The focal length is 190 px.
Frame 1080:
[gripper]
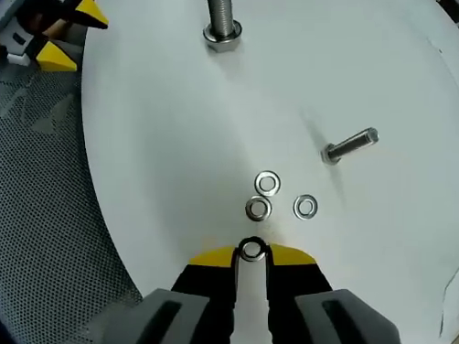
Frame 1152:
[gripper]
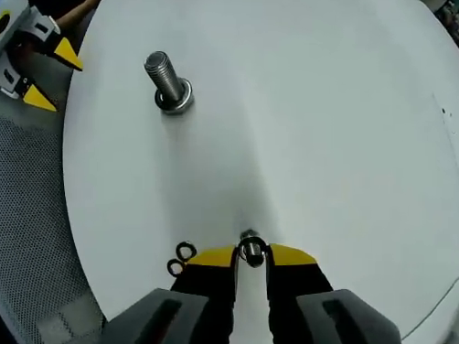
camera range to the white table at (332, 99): 17.1 centimetres.
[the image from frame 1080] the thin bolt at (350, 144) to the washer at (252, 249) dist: 9.5 centimetres.
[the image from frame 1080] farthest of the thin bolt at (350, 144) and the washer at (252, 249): The washer.
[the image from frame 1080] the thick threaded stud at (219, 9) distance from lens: 11.0 centimetres.
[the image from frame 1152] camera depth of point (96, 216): 16.7 centimetres.
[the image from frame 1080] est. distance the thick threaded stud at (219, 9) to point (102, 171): 17.5 centimetres.
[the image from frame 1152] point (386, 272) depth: 14.1 centimetres.
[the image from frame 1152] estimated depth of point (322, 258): 15.1 centimetres.
